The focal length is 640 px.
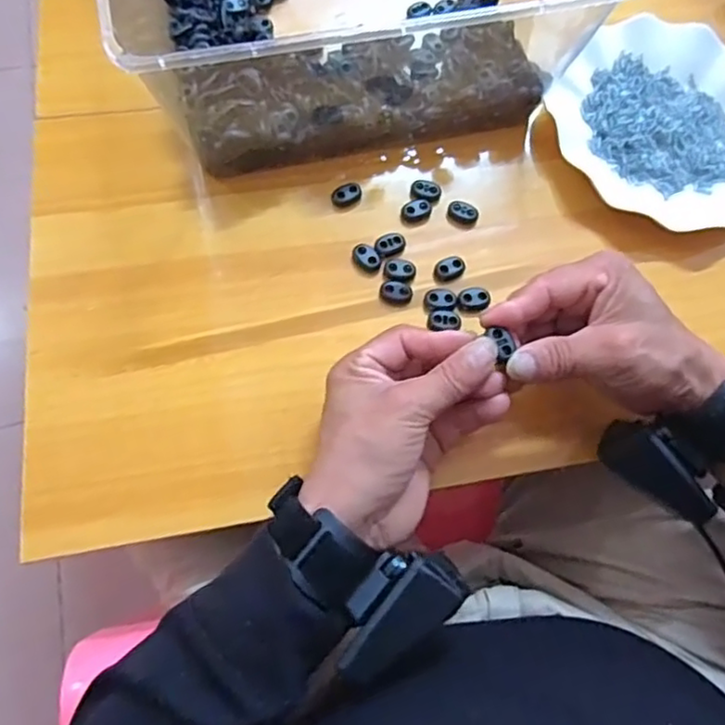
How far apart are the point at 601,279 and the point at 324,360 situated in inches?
6.92

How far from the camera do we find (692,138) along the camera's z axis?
1.514 feet

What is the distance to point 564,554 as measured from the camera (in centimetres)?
46.9

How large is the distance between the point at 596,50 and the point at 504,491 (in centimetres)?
36.3

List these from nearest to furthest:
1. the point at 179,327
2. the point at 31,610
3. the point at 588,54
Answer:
the point at 179,327 → the point at 588,54 → the point at 31,610

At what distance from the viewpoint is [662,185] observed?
452 mm

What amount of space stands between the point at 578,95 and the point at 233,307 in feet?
0.986

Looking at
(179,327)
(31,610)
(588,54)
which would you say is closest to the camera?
(179,327)

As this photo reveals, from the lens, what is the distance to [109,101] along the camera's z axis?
469 mm

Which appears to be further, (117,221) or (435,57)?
(435,57)

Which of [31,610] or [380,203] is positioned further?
[31,610]

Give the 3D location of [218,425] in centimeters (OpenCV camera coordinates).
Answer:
(-8.7, 3.5, 40.2)

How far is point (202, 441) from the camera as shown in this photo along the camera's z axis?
1.308ft

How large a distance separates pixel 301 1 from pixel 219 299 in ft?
0.866

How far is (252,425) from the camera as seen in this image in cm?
40.3

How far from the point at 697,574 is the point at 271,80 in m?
0.443

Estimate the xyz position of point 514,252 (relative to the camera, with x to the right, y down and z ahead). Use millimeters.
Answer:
(107, -79, 441)

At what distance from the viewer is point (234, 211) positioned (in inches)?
17.31

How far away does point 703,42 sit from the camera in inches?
18.66

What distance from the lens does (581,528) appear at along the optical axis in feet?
1.524

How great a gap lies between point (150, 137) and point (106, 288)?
0.424 feet

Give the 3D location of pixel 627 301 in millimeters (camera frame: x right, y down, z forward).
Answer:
(144, -35, 342)

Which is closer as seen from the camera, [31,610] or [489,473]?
[489,473]
